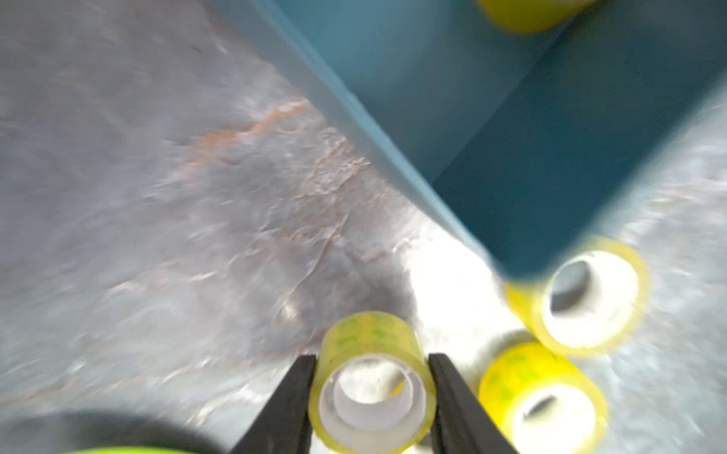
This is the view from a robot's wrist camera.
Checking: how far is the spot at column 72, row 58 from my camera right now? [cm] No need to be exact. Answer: 9 centimetres
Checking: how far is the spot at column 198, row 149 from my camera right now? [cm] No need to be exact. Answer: 9 centimetres
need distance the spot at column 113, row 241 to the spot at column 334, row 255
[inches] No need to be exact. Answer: 3 inches
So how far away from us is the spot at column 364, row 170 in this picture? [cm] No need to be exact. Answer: 10 centimetres
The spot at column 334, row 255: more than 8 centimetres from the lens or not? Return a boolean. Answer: True
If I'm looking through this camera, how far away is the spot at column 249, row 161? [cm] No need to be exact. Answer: 10 centimetres
